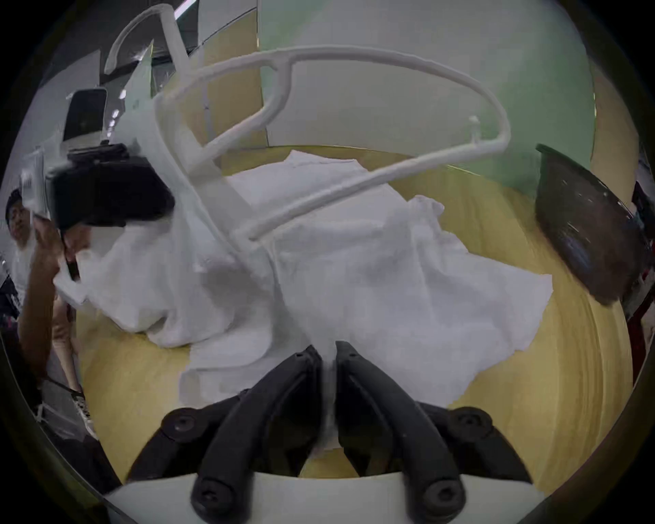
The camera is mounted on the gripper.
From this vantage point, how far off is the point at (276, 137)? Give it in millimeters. 633 millimeters.
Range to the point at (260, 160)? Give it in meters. 0.523 meters.
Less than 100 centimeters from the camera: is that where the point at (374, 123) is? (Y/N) Y.
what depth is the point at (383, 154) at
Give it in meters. 0.460 meters.
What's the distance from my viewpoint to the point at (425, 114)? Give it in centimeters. 37.5 centimeters.
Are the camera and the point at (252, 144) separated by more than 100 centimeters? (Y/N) N.
